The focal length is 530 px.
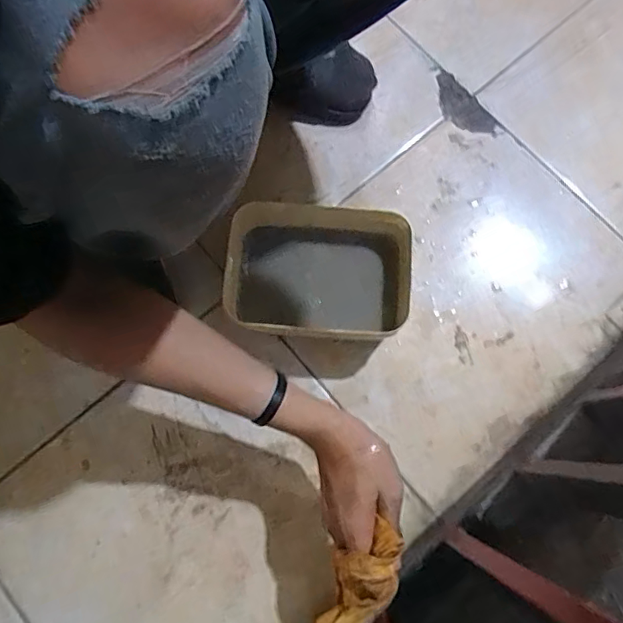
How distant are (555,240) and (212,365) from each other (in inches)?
18.36

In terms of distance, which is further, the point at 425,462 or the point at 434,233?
the point at 434,233

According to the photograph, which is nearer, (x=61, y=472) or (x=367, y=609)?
(x=367, y=609)

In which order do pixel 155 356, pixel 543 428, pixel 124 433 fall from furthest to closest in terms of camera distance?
pixel 124 433
pixel 543 428
pixel 155 356

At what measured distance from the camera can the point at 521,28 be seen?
74.4 cm

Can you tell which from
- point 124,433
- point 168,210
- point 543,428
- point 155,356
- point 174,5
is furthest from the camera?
point 124,433

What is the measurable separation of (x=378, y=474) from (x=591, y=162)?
1.678ft

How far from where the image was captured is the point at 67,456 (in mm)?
603

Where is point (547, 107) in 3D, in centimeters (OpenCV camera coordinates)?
(31.6, -27.3, 71.5)

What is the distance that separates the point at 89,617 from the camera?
0.57m

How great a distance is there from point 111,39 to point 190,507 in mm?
509

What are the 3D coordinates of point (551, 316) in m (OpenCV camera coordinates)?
(0.287, 0.006, 0.641)

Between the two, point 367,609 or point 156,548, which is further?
point 156,548

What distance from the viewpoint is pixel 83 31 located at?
19.5 centimetres

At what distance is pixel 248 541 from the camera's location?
58.2 cm

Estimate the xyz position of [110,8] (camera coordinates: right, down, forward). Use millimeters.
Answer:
(-73, -110, 194)

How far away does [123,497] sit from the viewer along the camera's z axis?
0.59 meters

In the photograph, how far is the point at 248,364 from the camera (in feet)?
1.50

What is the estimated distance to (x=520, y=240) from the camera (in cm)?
66.3

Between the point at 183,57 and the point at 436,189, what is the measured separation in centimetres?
52.1

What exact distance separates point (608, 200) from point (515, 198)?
4.74 inches

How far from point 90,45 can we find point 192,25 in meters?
0.04

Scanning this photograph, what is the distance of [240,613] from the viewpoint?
56.2 cm
